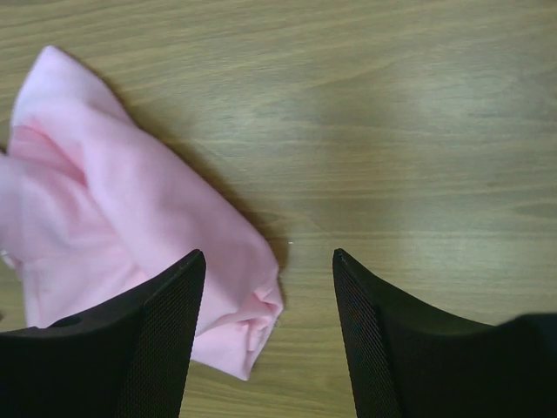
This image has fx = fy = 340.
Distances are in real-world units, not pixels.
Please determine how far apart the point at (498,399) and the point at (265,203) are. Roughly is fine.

approximately 21 cm

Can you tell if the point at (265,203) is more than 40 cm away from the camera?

no

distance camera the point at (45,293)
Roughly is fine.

approximately 24 cm

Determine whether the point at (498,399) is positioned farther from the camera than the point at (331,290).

no

